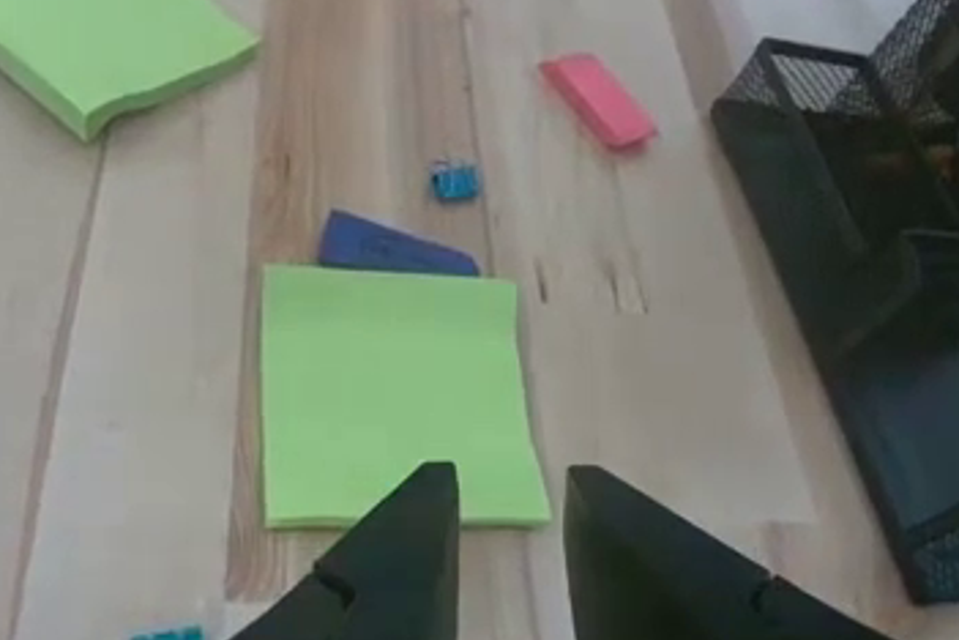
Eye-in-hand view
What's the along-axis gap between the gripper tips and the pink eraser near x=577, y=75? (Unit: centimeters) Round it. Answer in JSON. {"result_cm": 26}
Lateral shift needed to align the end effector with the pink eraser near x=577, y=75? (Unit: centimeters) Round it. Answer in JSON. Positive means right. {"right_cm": 4}
